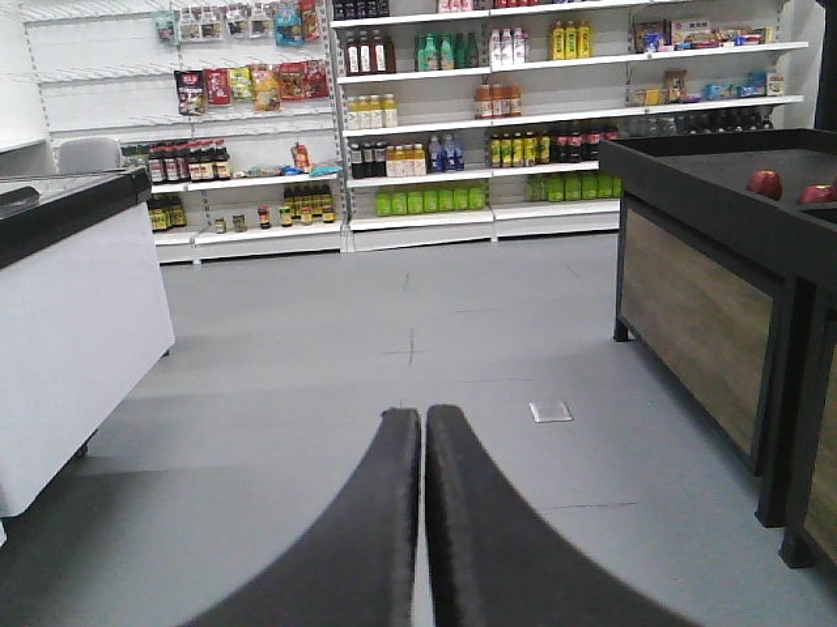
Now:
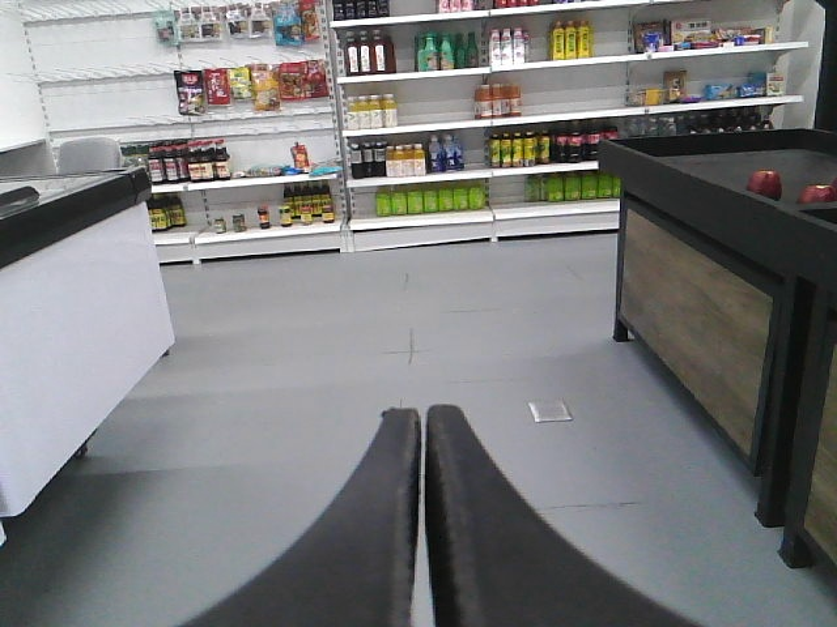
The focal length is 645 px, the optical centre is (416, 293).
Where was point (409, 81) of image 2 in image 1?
[410, 81]
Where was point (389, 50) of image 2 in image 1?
[389, 50]
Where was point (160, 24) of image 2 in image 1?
[160, 24]
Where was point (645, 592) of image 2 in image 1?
[645, 592]
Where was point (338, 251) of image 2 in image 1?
[338, 251]
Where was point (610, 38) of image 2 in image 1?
[610, 38]
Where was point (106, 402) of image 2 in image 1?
[106, 403]
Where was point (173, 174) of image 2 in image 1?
[173, 174]
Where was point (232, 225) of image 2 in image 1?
[232, 225]
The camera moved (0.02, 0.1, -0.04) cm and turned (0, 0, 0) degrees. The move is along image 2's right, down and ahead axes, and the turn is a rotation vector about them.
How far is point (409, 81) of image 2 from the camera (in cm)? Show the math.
Match in image 1: (410, 81)
Lens distortion: small
Corrected for the turn = (410, 81) rotated by (0, 0, 0) degrees = (410, 81)
Disparity in x = 410 − 409 = 1 px, too small to triangulate
Estimated depth ≈ 402.7 cm
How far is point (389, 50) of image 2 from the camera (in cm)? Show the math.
Match in image 1: (389, 50)
Lens distortion: small
Corrected for the turn = (389, 50) rotated by (0, 0, 0) degrees = (389, 50)
Disparity in x = 389 − 389 = 0 px, too small to triangulate
Estimated depth ≈ 383.6 cm
